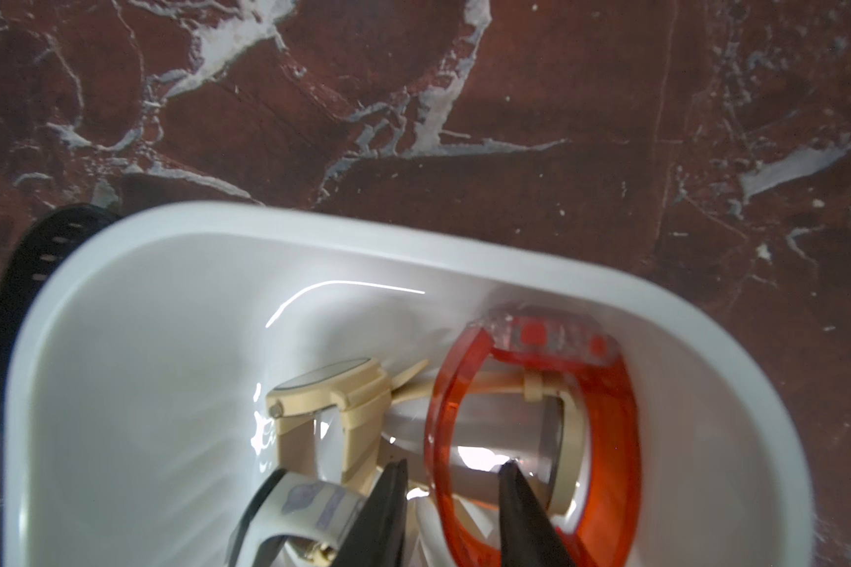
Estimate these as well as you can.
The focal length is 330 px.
Operator: How far must the end effector travel sideways and vertically to aim directly at the translucent red watch at pixel 541,339 in cm? Round it. Write numbers in words.
Robot: two centimetres to the right, then four centimetres up
Operator: Still short of the translucent red watch at pixel 541,339 after the jaws advance 3 centimetres straight ahead?
Robot: no
